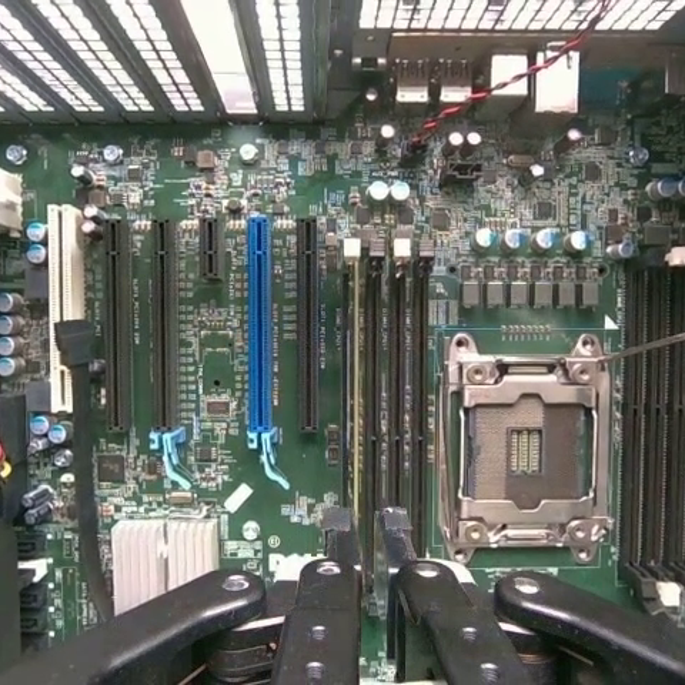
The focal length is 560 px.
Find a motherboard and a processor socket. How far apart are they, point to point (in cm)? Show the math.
Motherboard: at (460, 260), depth ≈ 25.1 cm
Processor socket: at (523, 431), depth ≈ 25.2 cm
Offset in the image plane ≈ 8.2 cm
Depth offset = 25.2 - 25.1 = 0.1 cm
Distance = √(offset in the image plane² + depth offset²) = √(8.2² + 0.1²) = 8.2 cm
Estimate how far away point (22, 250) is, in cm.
24.8
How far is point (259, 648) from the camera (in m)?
0.094
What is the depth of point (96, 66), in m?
0.193
